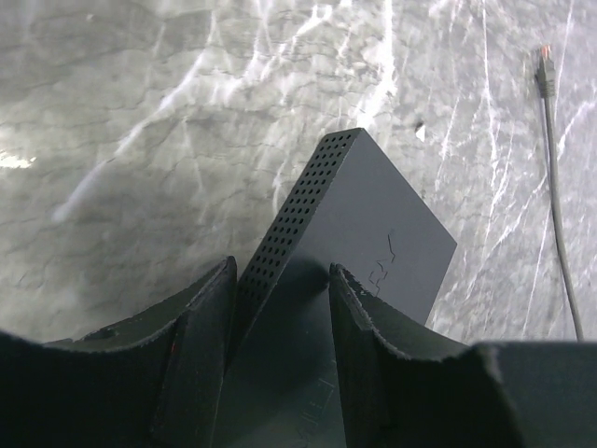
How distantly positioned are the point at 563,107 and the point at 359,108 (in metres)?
0.29

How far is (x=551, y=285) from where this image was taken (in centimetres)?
36.4

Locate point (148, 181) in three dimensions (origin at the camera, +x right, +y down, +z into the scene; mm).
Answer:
(-54, -16, 133)

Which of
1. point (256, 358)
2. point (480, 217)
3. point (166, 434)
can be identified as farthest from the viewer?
point (480, 217)

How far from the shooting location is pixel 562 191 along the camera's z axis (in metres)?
0.37

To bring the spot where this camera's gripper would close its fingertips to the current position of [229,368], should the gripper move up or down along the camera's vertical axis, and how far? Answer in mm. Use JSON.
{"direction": "down", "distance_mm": 34}

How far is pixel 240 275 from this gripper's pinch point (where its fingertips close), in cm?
2.0

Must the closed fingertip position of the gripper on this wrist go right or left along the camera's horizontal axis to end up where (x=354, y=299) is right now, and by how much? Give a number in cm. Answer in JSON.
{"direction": "right", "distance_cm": 2.2}

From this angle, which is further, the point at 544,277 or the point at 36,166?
the point at 544,277

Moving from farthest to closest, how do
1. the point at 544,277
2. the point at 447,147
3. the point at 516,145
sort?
the point at 544,277
the point at 516,145
the point at 447,147

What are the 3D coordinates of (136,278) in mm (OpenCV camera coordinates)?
(-58, 19, 132)

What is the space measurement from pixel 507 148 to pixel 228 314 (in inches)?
10.68

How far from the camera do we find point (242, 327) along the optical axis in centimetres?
13.9

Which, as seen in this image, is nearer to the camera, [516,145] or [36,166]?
[36,166]

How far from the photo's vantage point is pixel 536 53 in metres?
0.32

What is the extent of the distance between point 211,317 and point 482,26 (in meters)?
0.28

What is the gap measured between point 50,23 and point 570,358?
0.15 m

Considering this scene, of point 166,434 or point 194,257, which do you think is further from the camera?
point 194,257

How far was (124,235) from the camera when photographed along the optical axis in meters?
0.13

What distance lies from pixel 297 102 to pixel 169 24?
6.1 cm

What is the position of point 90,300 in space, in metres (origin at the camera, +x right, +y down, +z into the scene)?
(-0.070, 0.025, 0.123)

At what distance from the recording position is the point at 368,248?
0.572ft

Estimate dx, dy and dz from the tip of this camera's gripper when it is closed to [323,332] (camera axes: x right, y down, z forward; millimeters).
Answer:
(17, 29, 10)

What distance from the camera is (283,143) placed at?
16.6 cm

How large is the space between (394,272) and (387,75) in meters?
0.11

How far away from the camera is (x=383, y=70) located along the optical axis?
7.98 inches

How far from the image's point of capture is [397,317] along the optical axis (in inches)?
3.50
